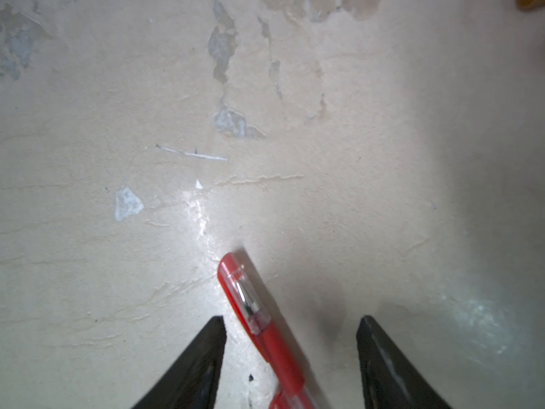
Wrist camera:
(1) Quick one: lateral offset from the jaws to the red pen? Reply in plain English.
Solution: 1.8 cm to the left, approximately.
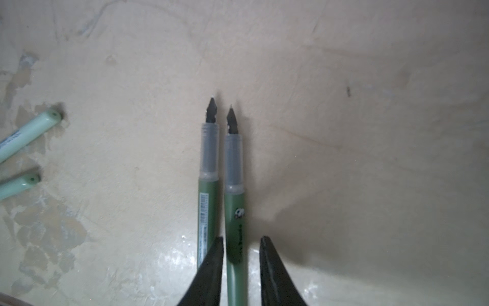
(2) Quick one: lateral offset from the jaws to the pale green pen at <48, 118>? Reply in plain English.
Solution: 14.2 cm to the left, approximately.
